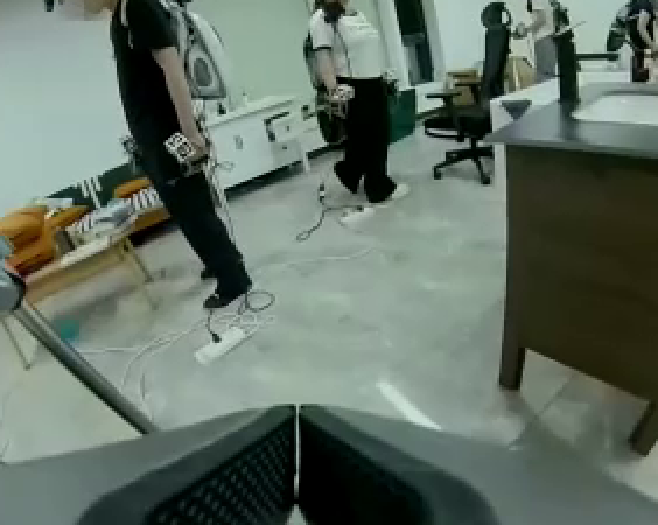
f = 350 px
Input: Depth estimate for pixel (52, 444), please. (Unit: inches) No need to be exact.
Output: 43 inches.
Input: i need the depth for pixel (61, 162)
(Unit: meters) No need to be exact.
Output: 2.60 meters.
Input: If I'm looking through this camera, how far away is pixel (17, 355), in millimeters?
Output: 1665 millimeters.
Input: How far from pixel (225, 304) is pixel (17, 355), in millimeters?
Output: 1390 millimeters.
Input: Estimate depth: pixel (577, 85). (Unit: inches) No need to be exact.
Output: 29 inches.
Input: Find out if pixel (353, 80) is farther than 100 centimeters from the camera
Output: Yes.
